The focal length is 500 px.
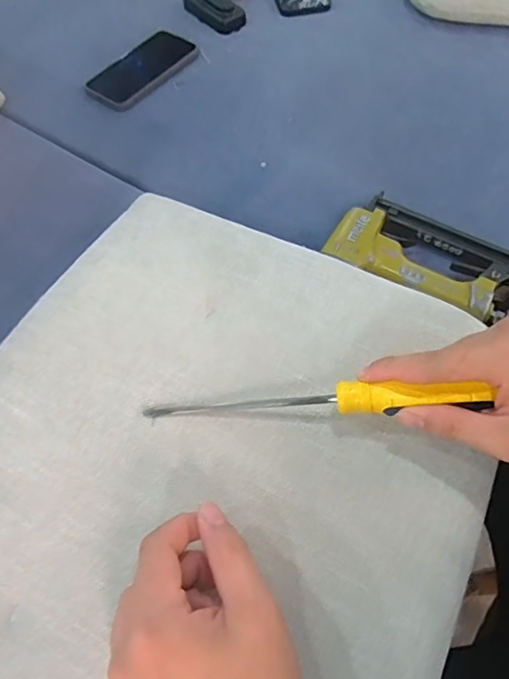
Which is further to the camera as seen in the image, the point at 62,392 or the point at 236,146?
the point at 236,146

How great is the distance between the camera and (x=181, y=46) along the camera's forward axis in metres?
0.74

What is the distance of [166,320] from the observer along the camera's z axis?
0.41 metres

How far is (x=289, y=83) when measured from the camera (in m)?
0.69

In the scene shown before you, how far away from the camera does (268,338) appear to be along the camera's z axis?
406 millimetres

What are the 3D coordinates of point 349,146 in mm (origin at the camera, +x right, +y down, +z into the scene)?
(121, -246, 641)

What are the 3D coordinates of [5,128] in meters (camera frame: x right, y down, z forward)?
(-0.327, -0.277, 0.661)

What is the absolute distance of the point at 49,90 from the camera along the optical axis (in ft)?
2.28

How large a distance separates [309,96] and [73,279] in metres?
0.44

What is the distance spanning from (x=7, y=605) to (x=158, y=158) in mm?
505

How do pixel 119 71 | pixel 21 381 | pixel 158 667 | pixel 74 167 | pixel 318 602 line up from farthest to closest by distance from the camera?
pixel 119 71 → pixel 74 167 → pixel 21 381 → pixel 318 602 → pixel 158 667

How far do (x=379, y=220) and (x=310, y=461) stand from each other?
288 millimetres

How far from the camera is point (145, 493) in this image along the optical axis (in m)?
0.34

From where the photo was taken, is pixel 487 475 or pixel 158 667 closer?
pixel 158 667

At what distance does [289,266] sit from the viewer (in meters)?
0.45

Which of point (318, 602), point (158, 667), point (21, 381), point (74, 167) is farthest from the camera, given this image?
point (74, 167)

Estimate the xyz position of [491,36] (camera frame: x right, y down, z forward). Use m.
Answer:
(0.355, -0.453, 0.751)

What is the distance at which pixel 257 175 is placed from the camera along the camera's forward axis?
61.8cm

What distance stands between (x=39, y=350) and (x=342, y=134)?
0.47 m

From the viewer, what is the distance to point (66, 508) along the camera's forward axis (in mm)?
342

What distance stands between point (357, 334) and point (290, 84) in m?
0.45

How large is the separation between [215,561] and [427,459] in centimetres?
16.8

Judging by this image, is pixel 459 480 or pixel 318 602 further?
pixel 459 480
